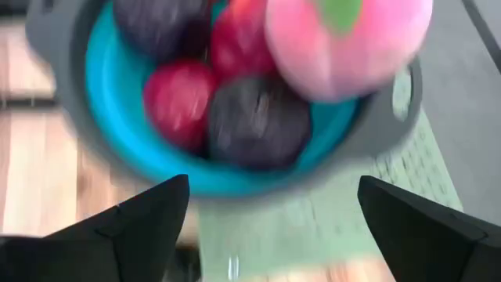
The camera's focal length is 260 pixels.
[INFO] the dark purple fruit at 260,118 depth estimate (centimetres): 12
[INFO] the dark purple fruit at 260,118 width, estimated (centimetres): 5
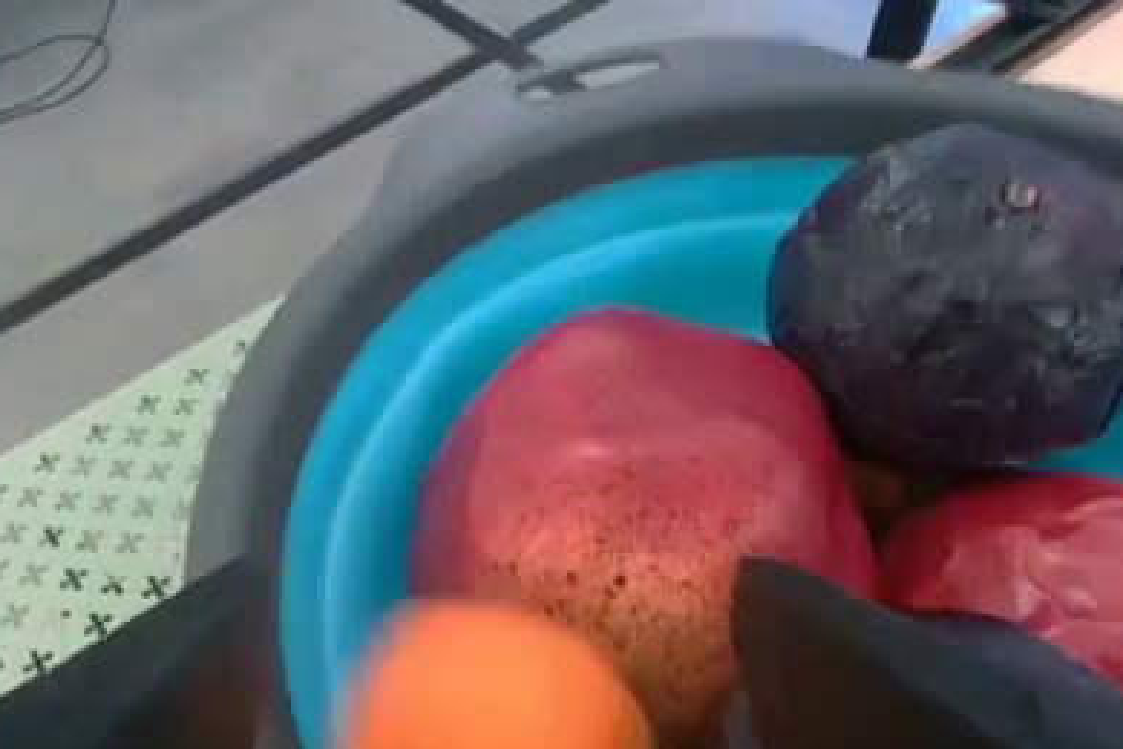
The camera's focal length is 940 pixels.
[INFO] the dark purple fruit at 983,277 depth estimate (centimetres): 15
